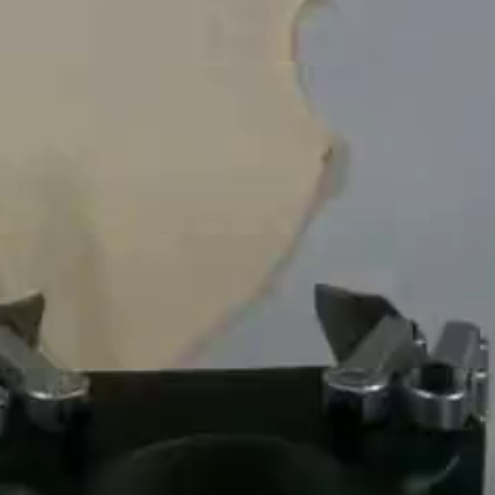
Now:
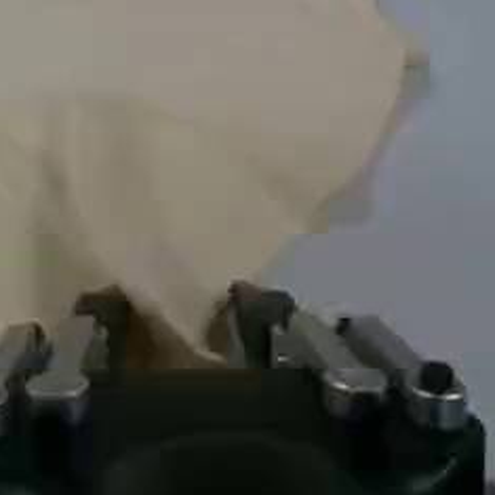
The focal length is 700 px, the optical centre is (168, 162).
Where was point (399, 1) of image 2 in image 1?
[319, 92]
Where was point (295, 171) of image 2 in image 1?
[212, 257]
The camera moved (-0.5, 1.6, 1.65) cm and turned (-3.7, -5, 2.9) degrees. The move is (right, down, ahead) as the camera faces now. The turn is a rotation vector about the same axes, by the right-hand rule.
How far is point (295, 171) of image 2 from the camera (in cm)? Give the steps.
Same point in image 1: (212, 257)
Lens distortion: small
With the camera's turn undone = (212, 257) rotated by (3.7, 5, -2.9) degrees = (277, 208)
Shift in y = 208 - 171 = 37 px
Pixels from centre = 208 - 162 = 46 px
Depth = (focal length * move down - pixels from centre * move ahead) / shift = (700 * 1.6 - 46 * 1.65) / 37 = (1120 - 75.9) / 37 = 1044.1 / 37 = 28.2 cm
